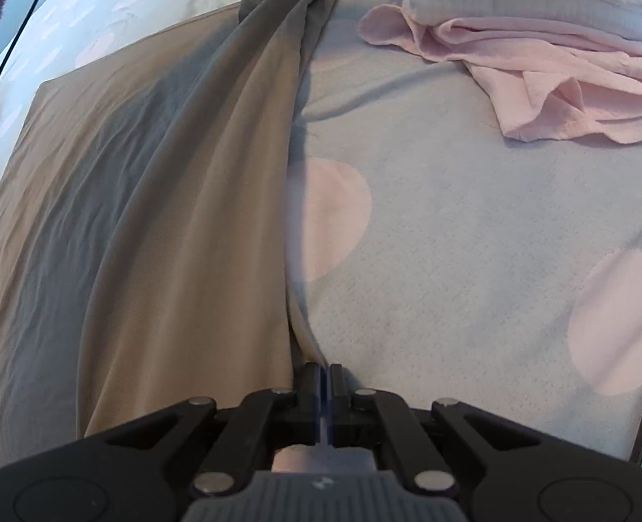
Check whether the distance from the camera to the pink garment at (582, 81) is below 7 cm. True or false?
False.
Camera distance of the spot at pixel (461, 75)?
20.1 cm, roughly.
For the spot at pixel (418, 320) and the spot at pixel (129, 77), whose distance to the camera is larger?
It would be the spot at pixel (129, 77).
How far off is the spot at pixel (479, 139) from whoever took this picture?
It's about 18.2 cm away.
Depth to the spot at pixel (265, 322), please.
15.1 cm, roughly.
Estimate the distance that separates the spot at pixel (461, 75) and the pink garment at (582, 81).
That's roughly 7.6 cm.
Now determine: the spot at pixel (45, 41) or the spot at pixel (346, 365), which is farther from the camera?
The spot at pixel (45, 41) is farther.
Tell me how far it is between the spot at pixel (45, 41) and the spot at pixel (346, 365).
Around 88.7 cm.
